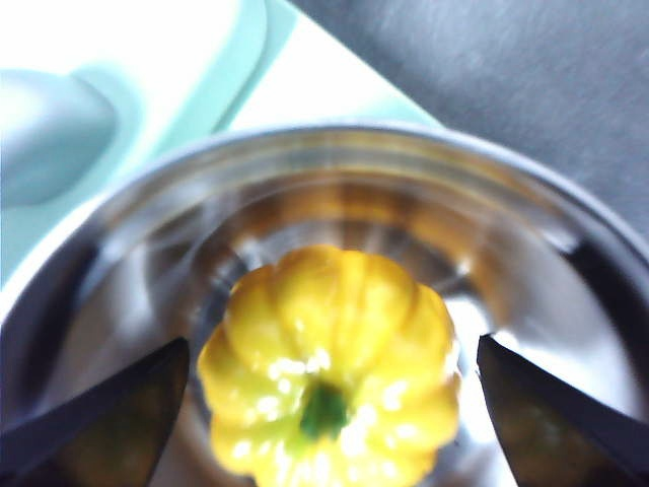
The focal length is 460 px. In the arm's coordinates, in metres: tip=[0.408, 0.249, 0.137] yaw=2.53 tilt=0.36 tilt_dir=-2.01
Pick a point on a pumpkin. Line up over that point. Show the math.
Pumpkin: at (331, 370)
Where the gripper would land: (336, 351)
Error right in the image ≈ -0.001 m
Error up in the image ≈ -0.002 m
Image right, in the arm's axes = (cos(yaw), sin(yaw)) = (cos(2.53), sin(2.53)) = (-0.819, 0.574)
Image up, in the arm's axes = (-sin(yaw), cos(yaw)) = (-0.574, -0.819)
Move = error right × image right + error up × image up = -0.001 × (-0.819, 0.574) + (-0.002) × (-0.574, -0.819) = (0.002, 0.001) m
New position = tip + move = (0.408, 0.249) + (0.002, 0.001) = (0.410, 0.250) m
Length of the move = √(0.002² + 0.001²) = 0.002 m
Lined up before the move (within 0.02 m)? 0.002 < 0.02, so yes
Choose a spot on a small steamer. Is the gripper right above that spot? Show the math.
Small steamer: at (335, 161)
Where the gripper would land: (336, 351)
Error right in the image ≈ 0.000 m
Error up in the image ≈ 0.045 m
Image right, in the arm's axes = (cos(yaw), sin(yaw)) = (cos(2.53), sin(2.53)) = (-0.819, 0.574)
Image up, in the arm's axes = (-sin(yaw), cos(yaw)) = (-0.574, -0.819)
Move = error right × image right + error up × image up = 0.000 × (-0.819, 0.574) + 0.045 × (-0.574, -0.819) = (-0.026, -0.037) m
New position = tip + move = (0.408, 0.249) + (-0.026, -0.037) = (0.382, 0.212) m
Length of the move = √((-0.026)² + (-0.037)²) = 0.045 m
Lined up (within 0.02 m)? 0.045 ≥ 0.02, so no
